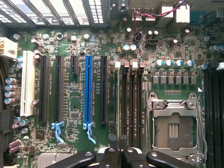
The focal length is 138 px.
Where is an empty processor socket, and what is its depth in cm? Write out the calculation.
Position in the image: (173, 129)
Edges: (174, 113), (174, 150)
Size in the image = 150 − 113 = 37 px
True size ≈ 5.0 cm
Distance from the camera = focal length × true size ÷ size in the image = 138 × 5.0 ÷ 37 = 18.6 cm
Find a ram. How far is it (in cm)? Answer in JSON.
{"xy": [118, 101], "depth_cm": 18.2}
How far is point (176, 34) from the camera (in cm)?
19.6
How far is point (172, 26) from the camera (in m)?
0.180
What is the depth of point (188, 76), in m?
0.192
